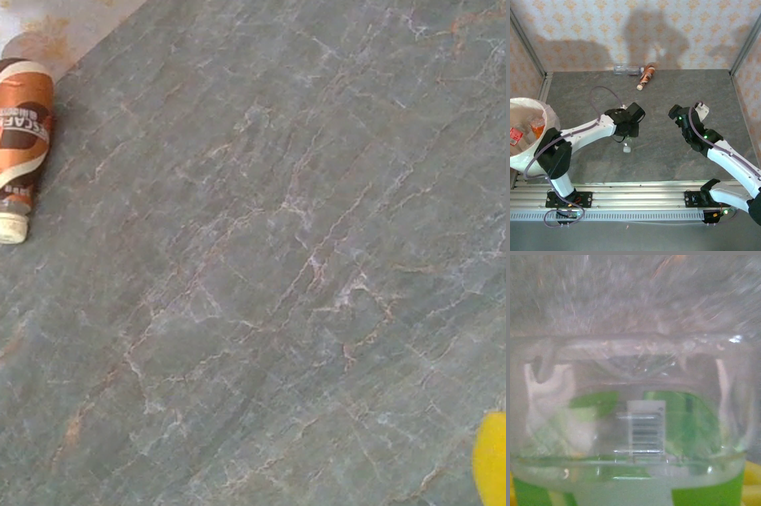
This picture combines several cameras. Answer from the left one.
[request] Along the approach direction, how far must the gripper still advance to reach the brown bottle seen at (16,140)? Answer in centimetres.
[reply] 36.9
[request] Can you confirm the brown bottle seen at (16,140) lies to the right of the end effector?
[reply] No.
